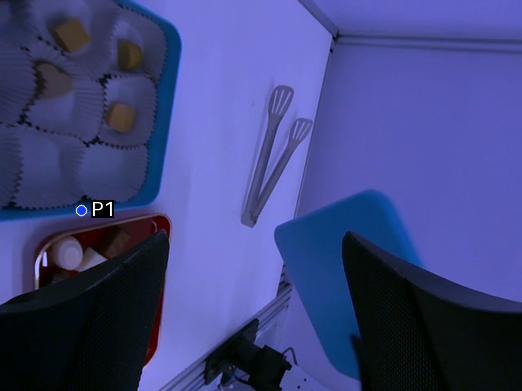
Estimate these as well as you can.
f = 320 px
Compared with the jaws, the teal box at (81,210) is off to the left.
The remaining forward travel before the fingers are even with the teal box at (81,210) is 90 mm.
